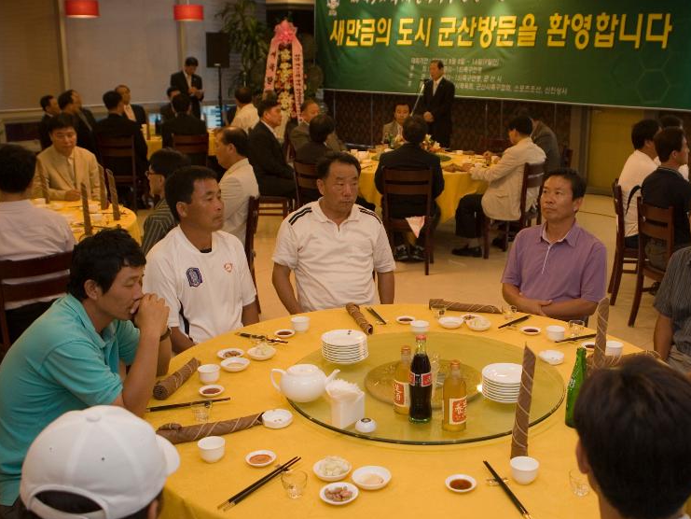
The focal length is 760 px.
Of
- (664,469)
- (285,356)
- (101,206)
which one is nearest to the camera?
(664,469)

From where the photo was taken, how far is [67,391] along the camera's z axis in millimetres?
2304

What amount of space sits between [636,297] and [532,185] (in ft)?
5.60

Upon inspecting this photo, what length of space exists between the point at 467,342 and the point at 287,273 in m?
1.20

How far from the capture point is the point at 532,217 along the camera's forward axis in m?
7.41

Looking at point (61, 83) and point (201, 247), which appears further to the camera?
point (61, 83)

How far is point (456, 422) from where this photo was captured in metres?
2.12

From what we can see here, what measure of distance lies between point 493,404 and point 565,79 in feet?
27.6

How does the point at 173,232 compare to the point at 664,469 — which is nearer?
the point at 664,469

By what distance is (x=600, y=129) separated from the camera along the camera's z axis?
32.6 ft

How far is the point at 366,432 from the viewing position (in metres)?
2.12

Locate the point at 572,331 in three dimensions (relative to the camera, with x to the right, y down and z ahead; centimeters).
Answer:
(89, 29, 291)

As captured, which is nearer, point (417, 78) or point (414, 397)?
point (414, 397)

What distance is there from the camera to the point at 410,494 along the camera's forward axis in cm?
185

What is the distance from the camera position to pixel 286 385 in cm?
231

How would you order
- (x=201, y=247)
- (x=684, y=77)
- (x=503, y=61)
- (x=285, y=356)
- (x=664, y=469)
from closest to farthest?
(x=664, y=469), (x=285, y=356), (x=201, y=247), (x=684, y=77), (x=503, y=61)

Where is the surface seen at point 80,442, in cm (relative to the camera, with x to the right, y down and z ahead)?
(-41, 28, 123)

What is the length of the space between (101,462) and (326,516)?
27.8 inches

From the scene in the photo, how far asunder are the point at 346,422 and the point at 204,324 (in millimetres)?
1263

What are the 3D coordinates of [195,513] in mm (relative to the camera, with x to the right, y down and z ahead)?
(-350, 601, 1848)

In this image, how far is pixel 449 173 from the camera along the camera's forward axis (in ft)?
23.2

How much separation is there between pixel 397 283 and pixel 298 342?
340 centimetres

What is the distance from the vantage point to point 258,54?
42.4 feet
